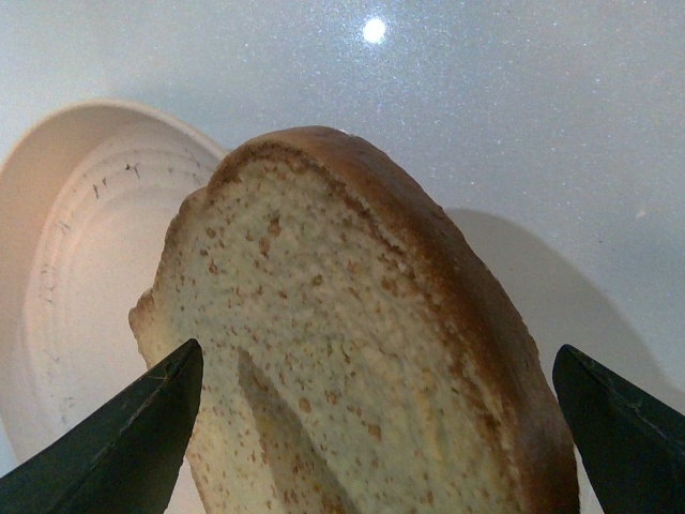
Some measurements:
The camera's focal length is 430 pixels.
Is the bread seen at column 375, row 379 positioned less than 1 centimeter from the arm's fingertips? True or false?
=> false
